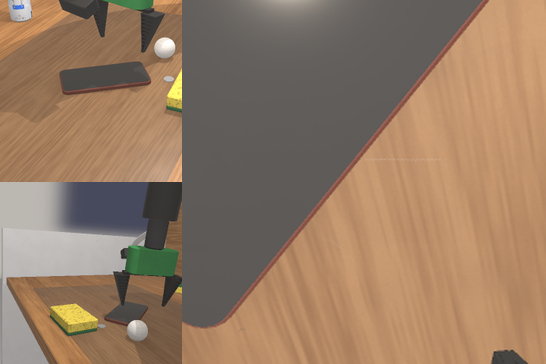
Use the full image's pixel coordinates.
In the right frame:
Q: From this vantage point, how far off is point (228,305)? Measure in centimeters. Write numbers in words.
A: Sixteen centimetres
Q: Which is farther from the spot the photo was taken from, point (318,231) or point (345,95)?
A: Point (318,231)
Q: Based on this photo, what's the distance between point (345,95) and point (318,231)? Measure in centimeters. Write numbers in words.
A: Five centimetres
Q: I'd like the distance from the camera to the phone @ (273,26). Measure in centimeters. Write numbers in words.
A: Twelve centimetres
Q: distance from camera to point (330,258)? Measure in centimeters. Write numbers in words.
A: Seventeen centimetres
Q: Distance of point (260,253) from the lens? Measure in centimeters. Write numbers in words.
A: Fifteen centimetres
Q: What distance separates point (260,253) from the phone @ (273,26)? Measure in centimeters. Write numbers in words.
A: Seven centimetres
